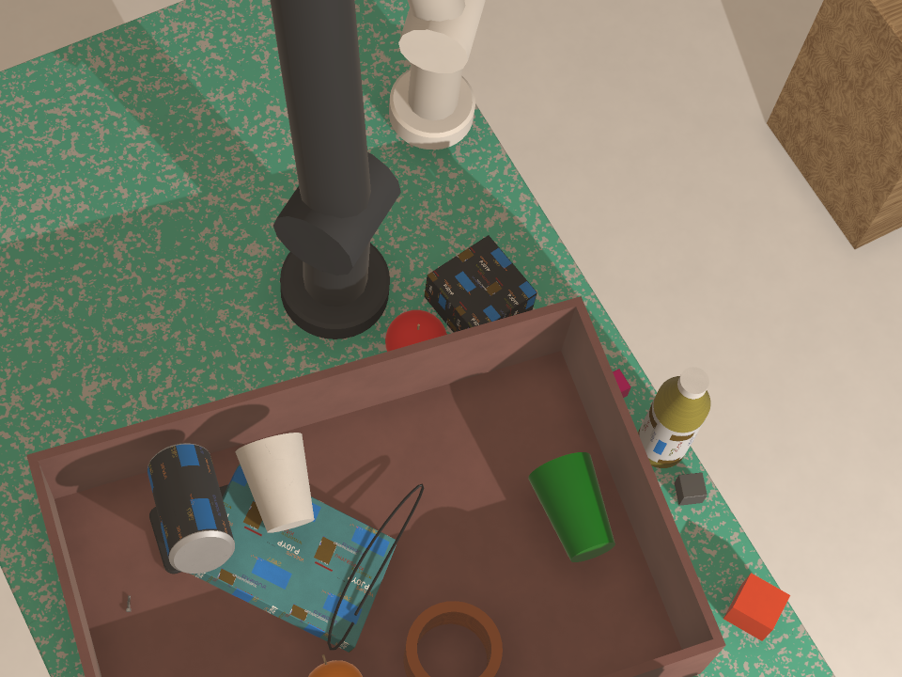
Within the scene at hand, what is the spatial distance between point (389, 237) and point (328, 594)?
1.466ft

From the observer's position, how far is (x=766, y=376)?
9.447 feet

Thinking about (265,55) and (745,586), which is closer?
(745,586)

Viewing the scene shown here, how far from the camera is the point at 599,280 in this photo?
2.931 meters

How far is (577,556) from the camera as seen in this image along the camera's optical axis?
176.9 centimetres

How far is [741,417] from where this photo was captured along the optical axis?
2845mm

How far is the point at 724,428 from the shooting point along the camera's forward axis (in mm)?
2834

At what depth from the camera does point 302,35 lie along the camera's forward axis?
1.430m

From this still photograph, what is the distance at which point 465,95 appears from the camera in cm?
200.6

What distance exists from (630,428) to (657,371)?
1.128 metres

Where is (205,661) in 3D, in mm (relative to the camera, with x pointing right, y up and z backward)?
(-253, -332, -1735)

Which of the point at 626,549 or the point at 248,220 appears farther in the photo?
the point at 248,220

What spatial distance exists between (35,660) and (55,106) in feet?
3.219

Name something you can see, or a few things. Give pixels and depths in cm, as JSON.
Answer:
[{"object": "block", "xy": [691, 489], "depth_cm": 182.9}]

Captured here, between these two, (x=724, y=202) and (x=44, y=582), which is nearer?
(x=44, y=582)

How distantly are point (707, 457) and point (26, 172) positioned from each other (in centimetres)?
131.3

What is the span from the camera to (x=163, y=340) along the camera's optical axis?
1883 mm

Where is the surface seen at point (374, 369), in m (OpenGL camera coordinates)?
(-0.080, -0.032, -1.772)
